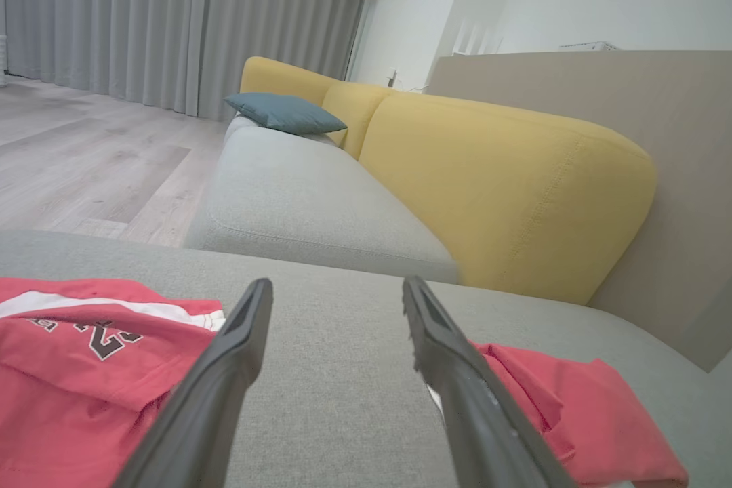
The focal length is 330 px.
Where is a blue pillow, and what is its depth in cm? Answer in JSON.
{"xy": [282, 112], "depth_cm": 155.5}
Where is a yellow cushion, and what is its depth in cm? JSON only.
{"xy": [526, 184], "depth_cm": 64.2}
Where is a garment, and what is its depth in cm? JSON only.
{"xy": [45, 361], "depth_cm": 17.9}
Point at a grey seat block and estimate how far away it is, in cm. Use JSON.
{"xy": [297, 207], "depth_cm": 66.9}
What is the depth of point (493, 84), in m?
1.250
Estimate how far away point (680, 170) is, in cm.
65.2
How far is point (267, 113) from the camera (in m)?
1.522
